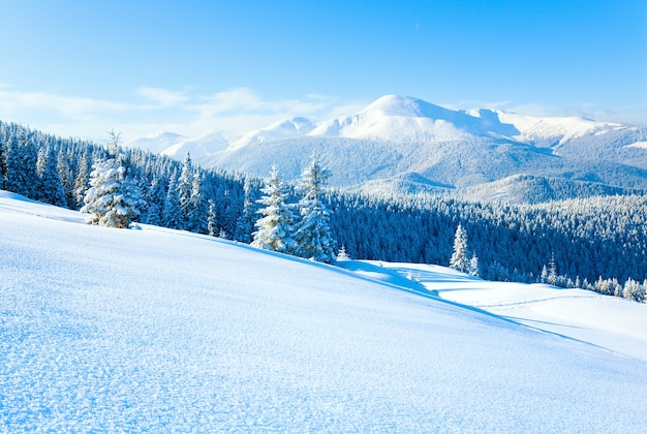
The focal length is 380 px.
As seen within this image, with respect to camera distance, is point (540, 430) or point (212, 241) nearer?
point (540, 430)

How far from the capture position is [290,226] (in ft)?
94.8

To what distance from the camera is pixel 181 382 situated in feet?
8.88

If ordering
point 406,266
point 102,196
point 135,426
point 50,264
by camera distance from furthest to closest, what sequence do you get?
point 406,266, point 102,196, point 50,264, point 135,426

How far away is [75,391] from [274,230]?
25.7 m

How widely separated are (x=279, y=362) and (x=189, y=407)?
1.13 m

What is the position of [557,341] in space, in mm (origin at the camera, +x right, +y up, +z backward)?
(5091, -2708, -8227)

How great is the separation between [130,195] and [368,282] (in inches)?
780

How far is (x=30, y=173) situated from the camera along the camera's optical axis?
168 feet

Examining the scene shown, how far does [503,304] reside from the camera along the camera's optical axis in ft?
73.0

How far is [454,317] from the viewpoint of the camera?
762cm

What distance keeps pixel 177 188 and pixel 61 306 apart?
54749 millimetres

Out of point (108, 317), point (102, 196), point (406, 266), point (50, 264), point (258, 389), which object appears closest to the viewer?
point (258, 389)

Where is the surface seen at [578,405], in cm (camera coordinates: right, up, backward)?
(269, -199, -399)

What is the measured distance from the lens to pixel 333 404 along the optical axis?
2871mm

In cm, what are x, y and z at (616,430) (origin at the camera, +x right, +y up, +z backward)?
(281, -205, -363)

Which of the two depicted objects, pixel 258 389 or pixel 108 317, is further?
pixel 108 317

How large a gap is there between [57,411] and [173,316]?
1.98 meters

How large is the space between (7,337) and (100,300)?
4.38 ft

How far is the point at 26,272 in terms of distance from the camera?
4410 mm

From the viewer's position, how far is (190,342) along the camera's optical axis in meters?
3.46

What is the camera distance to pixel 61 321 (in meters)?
3.27
